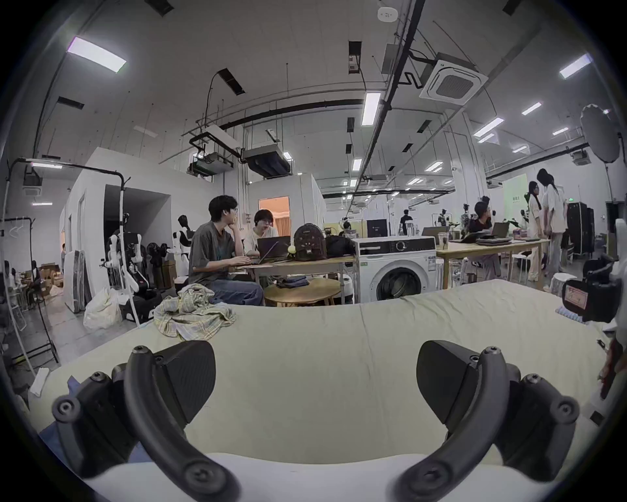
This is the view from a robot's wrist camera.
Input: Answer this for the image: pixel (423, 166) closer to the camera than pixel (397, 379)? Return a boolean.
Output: False
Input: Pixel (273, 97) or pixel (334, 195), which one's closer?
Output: Pixel (273, 97)
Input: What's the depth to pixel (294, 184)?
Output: 611 cm
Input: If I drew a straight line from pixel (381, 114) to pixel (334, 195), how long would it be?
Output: 455 cm
